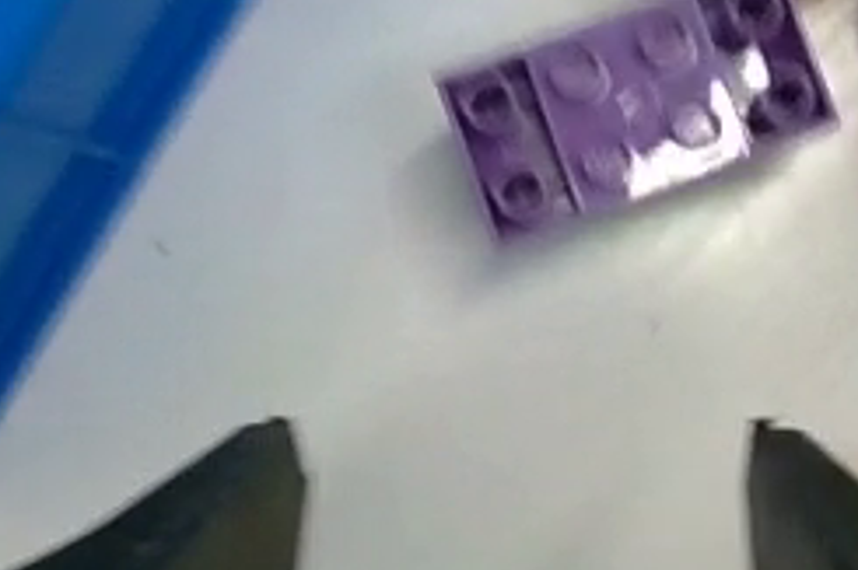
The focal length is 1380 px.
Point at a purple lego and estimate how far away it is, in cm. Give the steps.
Position in the image: (642, 106)
Endpoints: (470, 165), (806, 45)
Size in pixels = sqrt((806 - 470)**2 + (165 - 45)**2) = 357 px
True size ~ 6.2 cm
Depth = focal length * true size / size in pixels = 1380 * 6.2 / 357 = 24.0 cm
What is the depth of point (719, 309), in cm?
27.3
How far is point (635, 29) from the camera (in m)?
0.236
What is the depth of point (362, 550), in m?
0.275
